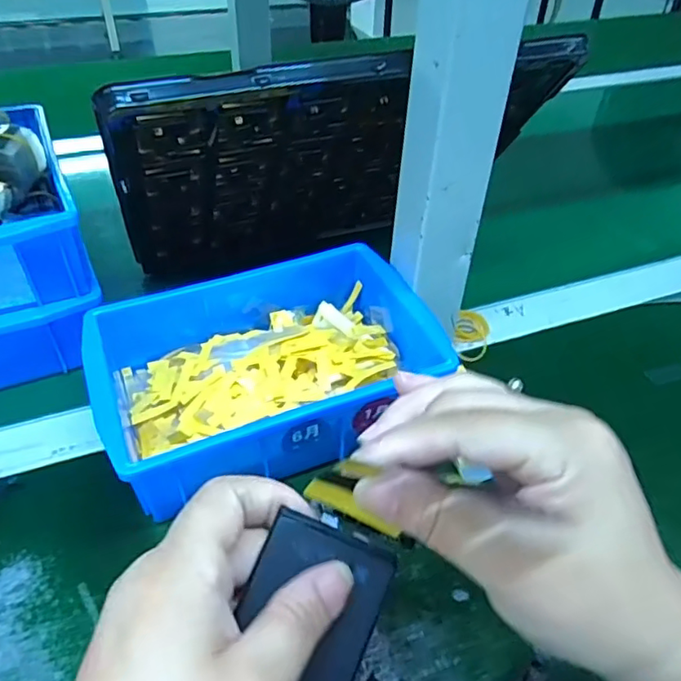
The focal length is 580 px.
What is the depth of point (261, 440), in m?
0.342
